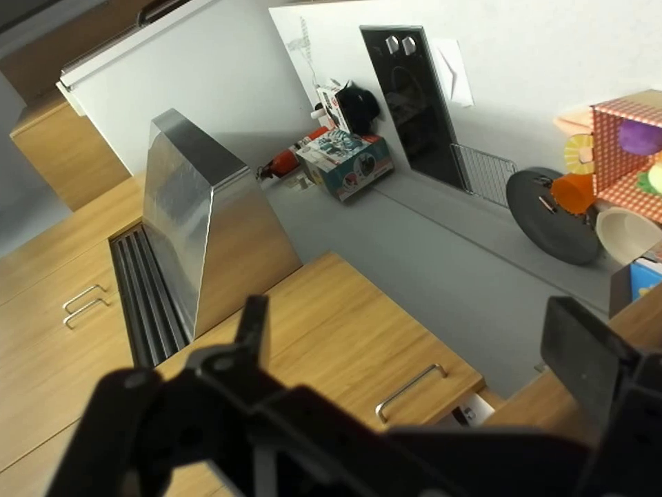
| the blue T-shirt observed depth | can't see any blue T-shirt |
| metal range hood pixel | (247, 221) |
